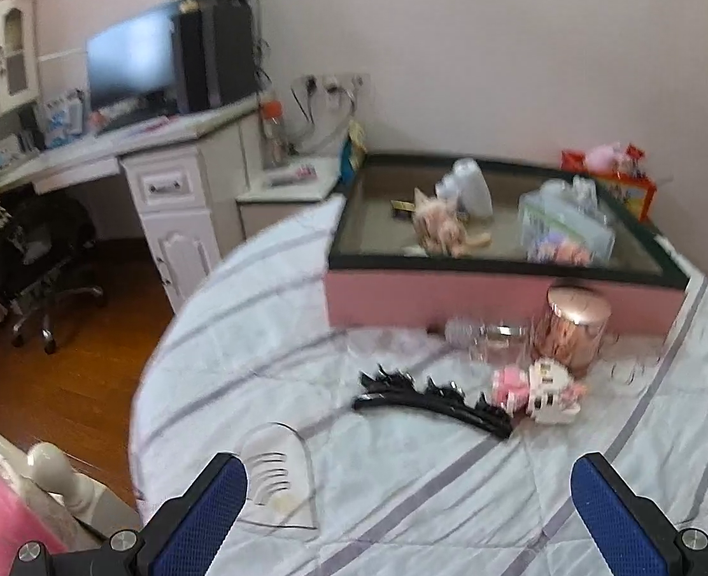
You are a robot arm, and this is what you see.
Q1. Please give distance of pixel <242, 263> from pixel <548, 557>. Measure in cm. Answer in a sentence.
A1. As the crow flies, pixel <242, 263> to pixel <548, 557> is 32.7 cm.

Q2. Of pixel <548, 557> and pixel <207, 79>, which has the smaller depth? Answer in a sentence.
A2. Of pixel <548, 557> and pixel <207, 79>, the lower depth value goes to pixel <548, 557>.

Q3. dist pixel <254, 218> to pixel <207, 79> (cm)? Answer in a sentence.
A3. Taking depth into account, pixel <254, 218> and pixel <207, 79> are 49.8 cm apart.

